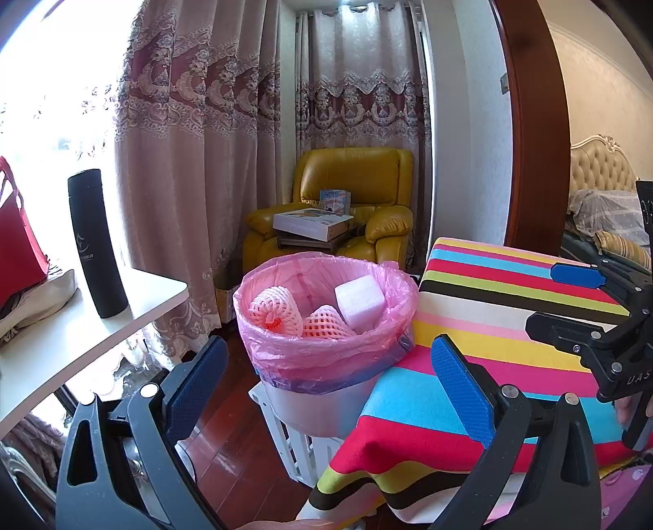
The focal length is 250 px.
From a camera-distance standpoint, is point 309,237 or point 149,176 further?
point 309,237

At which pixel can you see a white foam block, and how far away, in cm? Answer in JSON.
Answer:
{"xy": [361, 301], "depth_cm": 34.9}

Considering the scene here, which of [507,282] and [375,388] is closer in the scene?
[375,388]

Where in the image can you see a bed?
(603, 203)

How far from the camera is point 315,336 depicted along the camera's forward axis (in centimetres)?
33.2

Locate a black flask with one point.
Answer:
(95, 244)

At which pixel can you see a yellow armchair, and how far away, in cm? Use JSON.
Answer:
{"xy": [371, 178], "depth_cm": 158.3}

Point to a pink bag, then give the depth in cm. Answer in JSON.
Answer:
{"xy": [326, 347], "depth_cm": 22.9}

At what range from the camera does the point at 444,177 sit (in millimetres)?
1523

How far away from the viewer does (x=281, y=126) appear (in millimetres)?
1587

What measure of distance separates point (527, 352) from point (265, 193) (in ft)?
5.373

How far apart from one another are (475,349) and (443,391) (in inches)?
3.21

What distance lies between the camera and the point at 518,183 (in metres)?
0.696

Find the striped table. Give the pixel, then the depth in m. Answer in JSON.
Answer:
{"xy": [489, 326], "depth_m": 0.283}

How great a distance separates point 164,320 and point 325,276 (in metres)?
0.800

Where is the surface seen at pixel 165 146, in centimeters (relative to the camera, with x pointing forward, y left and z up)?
(73.3, 62.9, 47.1)

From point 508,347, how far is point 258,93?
5.761 ft

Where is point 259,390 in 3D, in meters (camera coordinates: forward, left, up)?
(0.433, 0.133, -0.235)

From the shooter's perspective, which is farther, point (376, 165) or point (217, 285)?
point (376, 165)

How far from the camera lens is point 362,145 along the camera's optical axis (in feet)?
5.912

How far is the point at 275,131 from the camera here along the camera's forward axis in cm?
145.0

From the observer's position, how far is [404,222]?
1.082m

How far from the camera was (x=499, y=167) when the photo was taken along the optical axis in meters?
0.880
